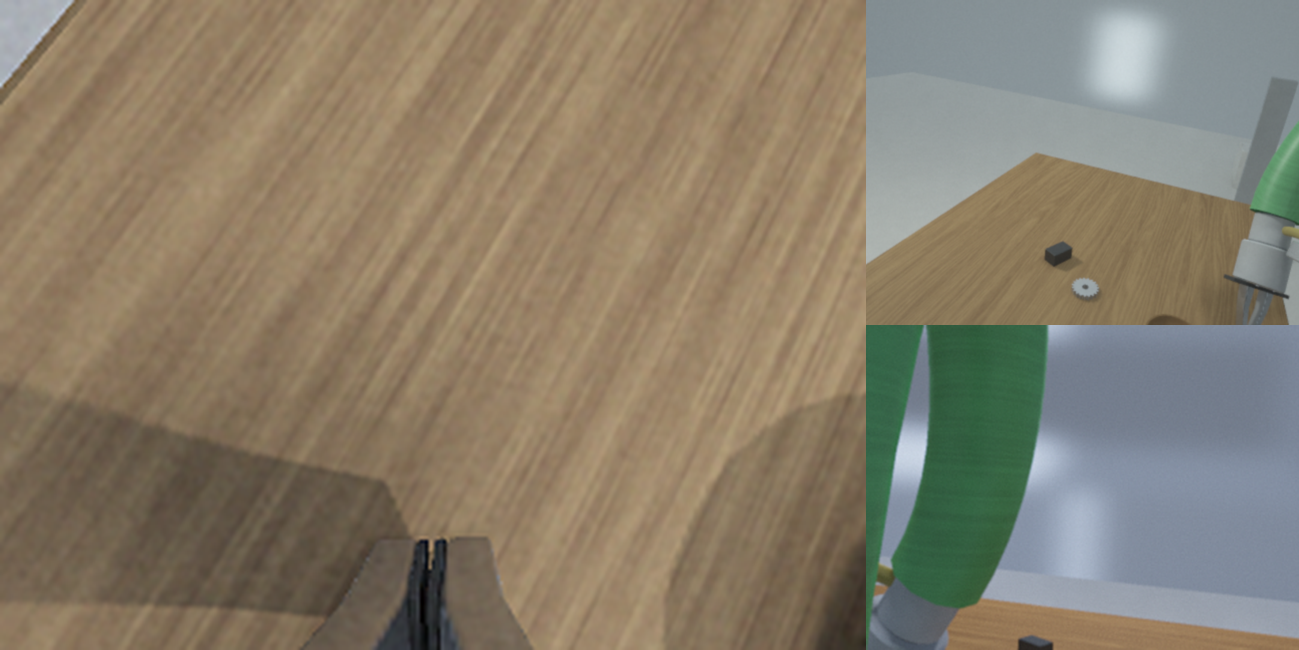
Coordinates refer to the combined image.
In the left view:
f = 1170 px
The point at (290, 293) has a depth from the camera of 0.168 m.
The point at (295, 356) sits 0.166 m from the camera.
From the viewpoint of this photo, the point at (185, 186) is 0.167 m away.
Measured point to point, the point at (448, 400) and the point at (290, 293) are 0.027 m apart.
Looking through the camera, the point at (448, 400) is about 0.171 m away.
